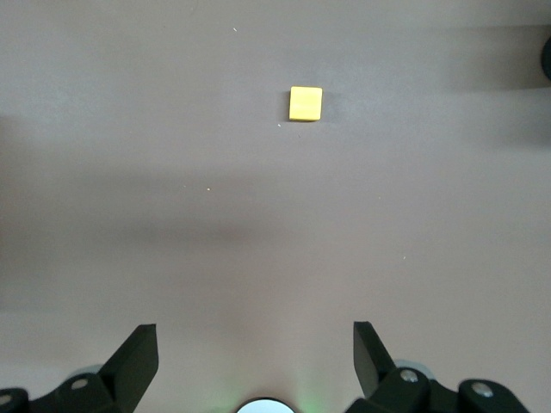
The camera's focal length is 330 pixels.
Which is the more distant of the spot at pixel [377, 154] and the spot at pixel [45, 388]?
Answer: spot at pixel [45, 388]
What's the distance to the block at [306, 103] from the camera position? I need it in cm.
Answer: 52.9
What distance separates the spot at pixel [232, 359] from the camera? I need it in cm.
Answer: 68.5
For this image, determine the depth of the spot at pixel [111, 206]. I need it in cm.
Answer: 62.3
